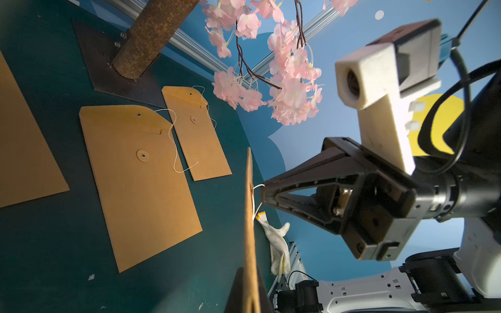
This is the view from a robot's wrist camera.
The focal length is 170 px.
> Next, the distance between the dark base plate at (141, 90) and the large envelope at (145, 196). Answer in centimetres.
It's about 22 cm.
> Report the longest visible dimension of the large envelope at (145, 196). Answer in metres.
Looks like 0.24 m.
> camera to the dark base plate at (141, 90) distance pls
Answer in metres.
The dark base plate at (141, 90) sits about 0.38 m away.
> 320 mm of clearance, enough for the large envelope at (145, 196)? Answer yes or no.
yes
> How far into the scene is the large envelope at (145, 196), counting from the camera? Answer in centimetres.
It's about 31 cm away.
